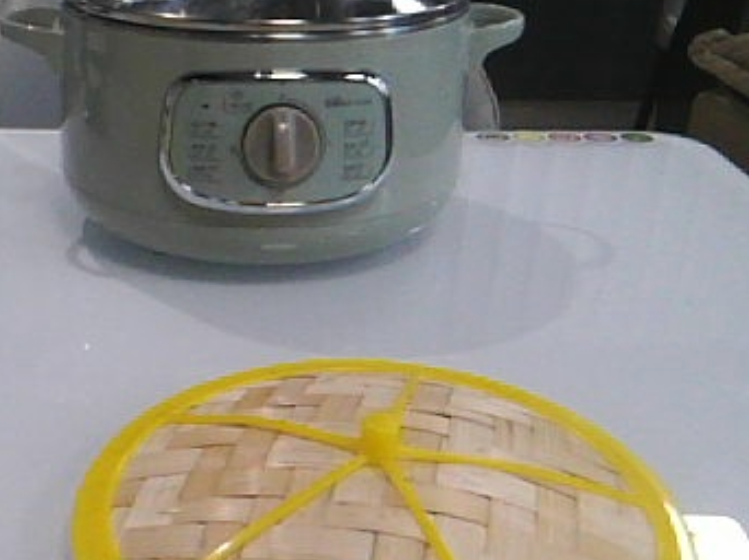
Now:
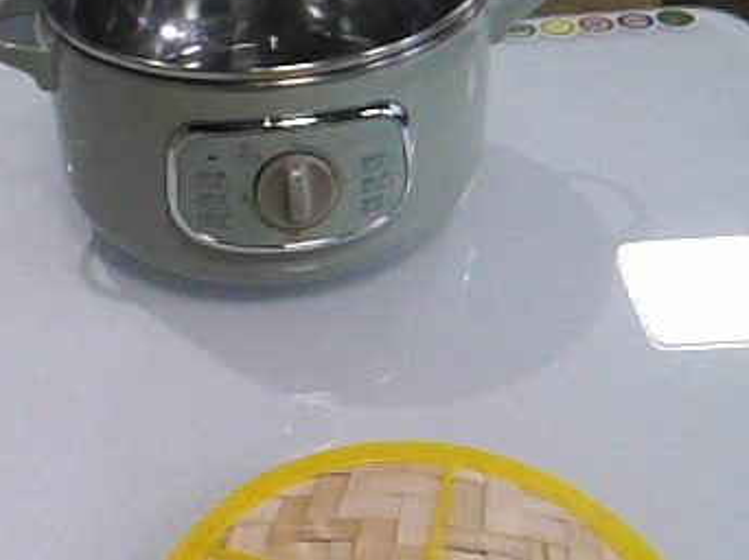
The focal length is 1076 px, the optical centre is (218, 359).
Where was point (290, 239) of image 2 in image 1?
[273, 198]
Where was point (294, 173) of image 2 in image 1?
[281, 126]
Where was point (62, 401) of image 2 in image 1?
[36, 336]
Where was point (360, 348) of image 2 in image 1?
[334, 318]
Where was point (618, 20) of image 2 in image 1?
[585, 136]
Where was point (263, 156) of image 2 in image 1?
[253, 106]
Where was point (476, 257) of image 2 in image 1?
[450, 267]
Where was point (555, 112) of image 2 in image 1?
[527, 185]
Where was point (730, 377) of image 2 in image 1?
[696, 355]
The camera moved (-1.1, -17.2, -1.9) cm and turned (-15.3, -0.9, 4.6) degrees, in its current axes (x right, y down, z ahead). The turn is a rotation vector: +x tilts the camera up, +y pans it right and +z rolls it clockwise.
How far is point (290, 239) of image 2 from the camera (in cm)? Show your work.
Match in image 1: (273, 198)
Lens distortion: small
Corrected for the turn = (273, 198) rotated by (15.3, 0.9, -4.6) degrees = (269, -121)
Disparity in y = -121 - 239 = -360 px
Pixels from centre = -121 - 359 = -480 px
Depth = (focal length · move down - pixels from centre · move ahead) / disparity = (1076 · (-17.2) - (-480) · (-1.9)) / (-360) = (-18507.2 - 912) / (-360) = -19419.2 / (-360) = 53.9 cm
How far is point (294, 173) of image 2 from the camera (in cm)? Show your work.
Match in image 1: (281, 126)
Lens distortion: small
Corrected for the turn = (281, 126) rotated by (15.3, 0.9, -4.6) degrees = (272, -207)
Disparity in y = -207 - 173 = -380 px
Pixels from centre = -207 - 359 = -566 px
Depth = (focal length · move down - pixels from centre · move ahead) / disparity = (1076 · (-17.2) - (-566) · (-1.9)) / (-380) = (-18507.2 - 1075.4) / (-380) = -19582.6 / (-380) = 51.5 cm
